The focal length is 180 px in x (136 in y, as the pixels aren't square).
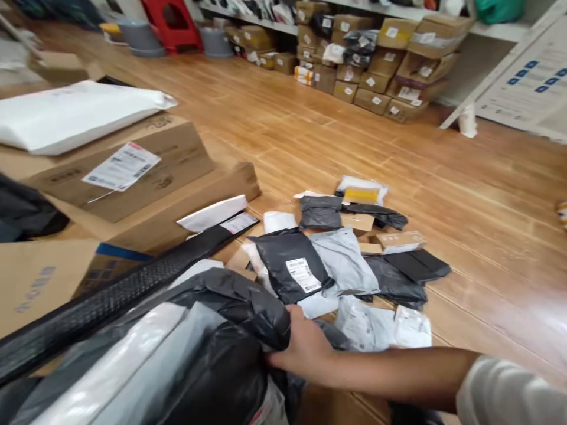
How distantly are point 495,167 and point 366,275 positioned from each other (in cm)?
145.7

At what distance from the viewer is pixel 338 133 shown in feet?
3.81

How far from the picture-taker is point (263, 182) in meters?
0.94

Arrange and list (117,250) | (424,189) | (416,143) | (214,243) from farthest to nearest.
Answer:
(416,143) > (424,189) > (214,243) > (117,250)

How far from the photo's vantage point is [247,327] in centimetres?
27.6

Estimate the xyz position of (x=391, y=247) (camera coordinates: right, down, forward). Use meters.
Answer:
(0.392, 0.170, 0.624)

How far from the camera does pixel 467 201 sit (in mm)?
894

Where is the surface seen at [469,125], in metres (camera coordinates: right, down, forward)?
(1.414, -0.882, 1.214)

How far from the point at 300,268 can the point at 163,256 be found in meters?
0.40

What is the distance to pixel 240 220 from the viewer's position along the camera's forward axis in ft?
2.48

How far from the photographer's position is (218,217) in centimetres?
69.8

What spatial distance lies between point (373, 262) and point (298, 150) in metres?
0.86

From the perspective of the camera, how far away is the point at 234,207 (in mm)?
690

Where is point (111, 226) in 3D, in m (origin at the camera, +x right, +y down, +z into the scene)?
(-0.422, 0.047, 0.524)

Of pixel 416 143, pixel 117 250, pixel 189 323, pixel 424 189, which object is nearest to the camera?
pixel 189 323

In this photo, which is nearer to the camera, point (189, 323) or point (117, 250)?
point (189, 323)

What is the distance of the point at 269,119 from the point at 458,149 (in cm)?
138.7

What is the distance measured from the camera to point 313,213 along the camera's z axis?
0.61 m

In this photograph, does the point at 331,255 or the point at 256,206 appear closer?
the point at 331,255

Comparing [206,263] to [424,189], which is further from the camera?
[424,189]

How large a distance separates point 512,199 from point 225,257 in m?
1.59

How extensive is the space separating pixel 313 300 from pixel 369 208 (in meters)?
0.46

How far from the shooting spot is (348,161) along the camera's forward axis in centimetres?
101.4
